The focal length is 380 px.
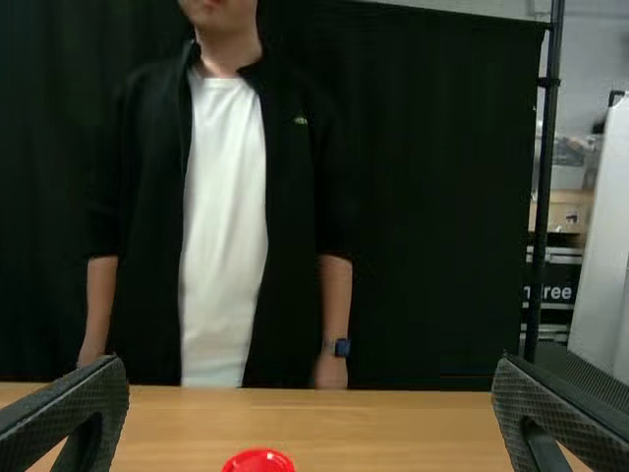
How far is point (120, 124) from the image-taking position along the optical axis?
2.196 ft

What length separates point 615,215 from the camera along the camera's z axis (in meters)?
1.985

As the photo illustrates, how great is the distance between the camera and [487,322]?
3.215 ft

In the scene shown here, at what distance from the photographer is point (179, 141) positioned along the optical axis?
25.54 inches

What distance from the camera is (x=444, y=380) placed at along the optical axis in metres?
0.983

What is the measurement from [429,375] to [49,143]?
105.9cm

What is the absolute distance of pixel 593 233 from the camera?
2.082m

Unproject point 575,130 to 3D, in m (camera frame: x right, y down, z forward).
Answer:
(1.622, -0.653, 2.289)

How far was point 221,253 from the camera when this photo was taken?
67.9cm

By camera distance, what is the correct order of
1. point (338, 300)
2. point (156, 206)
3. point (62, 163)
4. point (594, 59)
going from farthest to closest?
point (594, 59) → point (62, 163) → point (338, 300) → point (156, 206)

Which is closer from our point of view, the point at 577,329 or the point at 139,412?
the point at 139,412

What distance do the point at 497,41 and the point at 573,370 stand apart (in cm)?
161.8

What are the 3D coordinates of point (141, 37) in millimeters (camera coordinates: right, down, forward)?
(-371, -444, 838)

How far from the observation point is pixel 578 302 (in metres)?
2.124

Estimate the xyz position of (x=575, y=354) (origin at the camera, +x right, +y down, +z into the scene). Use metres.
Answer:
(1.391, 0.608, 1.962)

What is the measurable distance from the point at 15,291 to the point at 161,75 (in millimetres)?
611

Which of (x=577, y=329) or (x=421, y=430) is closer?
(x=421, y=430)

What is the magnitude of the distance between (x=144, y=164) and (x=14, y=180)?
411 mm

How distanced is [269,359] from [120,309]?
0.291 metres

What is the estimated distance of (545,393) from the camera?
0.073 meters

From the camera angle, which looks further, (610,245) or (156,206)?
(610,245)

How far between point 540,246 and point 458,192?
0.356 m

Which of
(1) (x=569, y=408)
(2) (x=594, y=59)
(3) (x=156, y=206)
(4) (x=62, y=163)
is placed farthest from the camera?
(2) (x=594, y=59)
